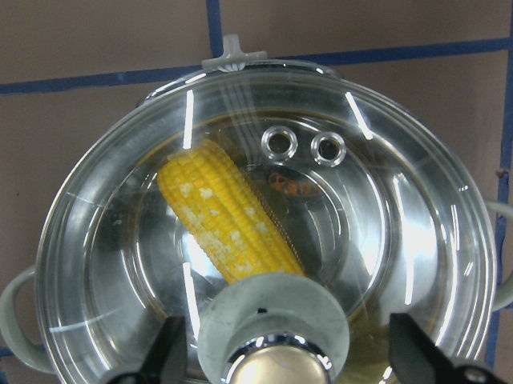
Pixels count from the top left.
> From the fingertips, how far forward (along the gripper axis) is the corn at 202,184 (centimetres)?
It's 6.4cm.
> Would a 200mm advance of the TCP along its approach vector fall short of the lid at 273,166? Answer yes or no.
No
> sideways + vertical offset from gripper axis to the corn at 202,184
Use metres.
Move the gripper 0.045m left and 0.058m up.
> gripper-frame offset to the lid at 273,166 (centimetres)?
It's 0.2cm left, 6.7cm up and 10.9cm forward.
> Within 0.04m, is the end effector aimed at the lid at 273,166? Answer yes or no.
No
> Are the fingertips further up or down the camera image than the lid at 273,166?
The fingertips are further down in the camera image.
